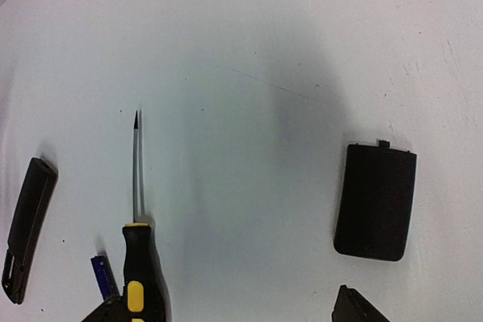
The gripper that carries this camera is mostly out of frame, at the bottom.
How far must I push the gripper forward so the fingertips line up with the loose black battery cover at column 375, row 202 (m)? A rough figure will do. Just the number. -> 0.04
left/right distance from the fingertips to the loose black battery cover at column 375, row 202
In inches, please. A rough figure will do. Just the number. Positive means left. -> -3
